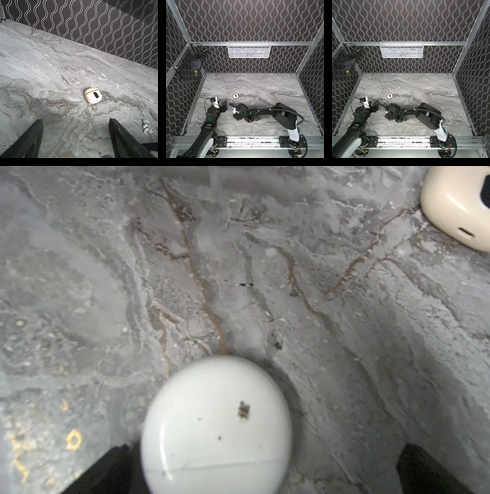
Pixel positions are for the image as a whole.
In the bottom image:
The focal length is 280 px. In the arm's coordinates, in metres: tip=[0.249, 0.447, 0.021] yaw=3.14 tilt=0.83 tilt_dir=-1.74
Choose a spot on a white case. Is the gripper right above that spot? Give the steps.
White case: at (217, 441)
Going straight down, the gripper lands at: (263, 463)
Gap right in the image ~ -0.016 m
Gap up in the image ~ 0.007 m
Image right, in the arm's axes = (cos(yaw), sin(yaw)) = (cos(3.14), sin(3.14)) = (-1.000, 0.002)
Image up, in the arm's axes = (-sin(yaw), cos(yaw)) = (-0.002, -1.000)
Move = gap right * image right + gap up * image up = -0.016 * (-1.000, 0.002) + 0.007 * (-0.002, -1.000) = (0.016, -0.007) m
New position = tip + move = (0.249, 0.447) + (0.016, -0.007) = (0.265, 0.440) m
Distance to move = sqrt(0.016**2 + (-0.007)**2) = 0.017 m
Lined up (within 0.02 m)? 0.017 < 0.02, so yes
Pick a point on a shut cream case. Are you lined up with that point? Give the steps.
Shut cream case: at (476, 198)
Going straight down, the gripper lands at: (263, 463)
Gap right in the image ~ 0.101 m
Gap up in the image ~ 0.103 m
Image right, in the arm's axes = (cos(yaw), sin(yaw)) = (cos(3.14), sin(3.14)) = (-1.000, 0.002)
Image up, in the arm's axes = (-sin(yaw), cos(yaw)) = (-0.002, -1.000)
Move = gap right * image right + gap up * image up = 0.101 * (-1.000, 0.002) + 0.103 * (-0.002, -1.000) = (-0.101, -0.103) m
New position = tip + move = (0.249, 0.447) + (-0.101, -0.103) = (0.148, 0.344) m
Distance to move = sqrt((-0.101)**2 + (-0.103)**2) = 0.144 m
Lined up (within 0.02 m)? 0.144 >= 0.02, so no
